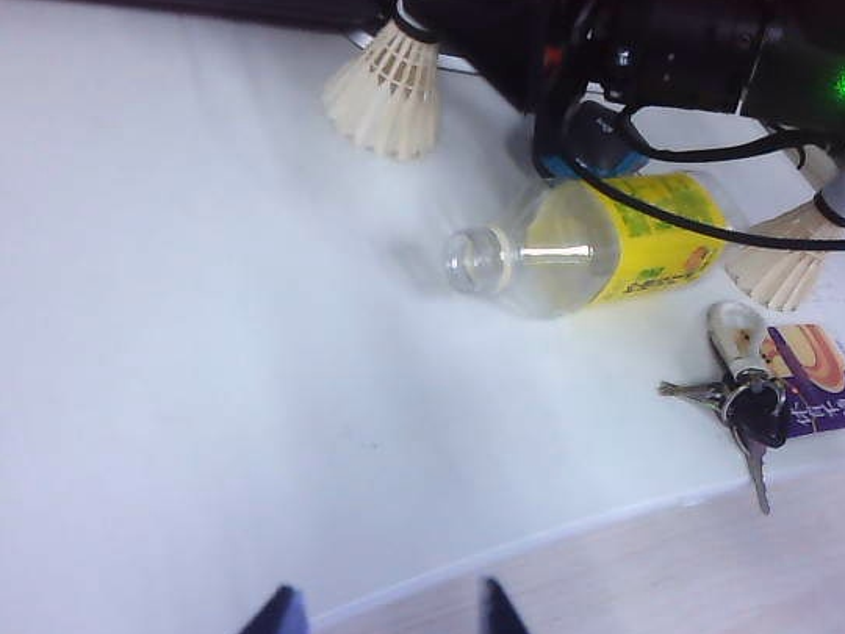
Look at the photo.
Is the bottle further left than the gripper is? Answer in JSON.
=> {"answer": false}
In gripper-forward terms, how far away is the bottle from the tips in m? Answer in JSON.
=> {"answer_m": 0.232}
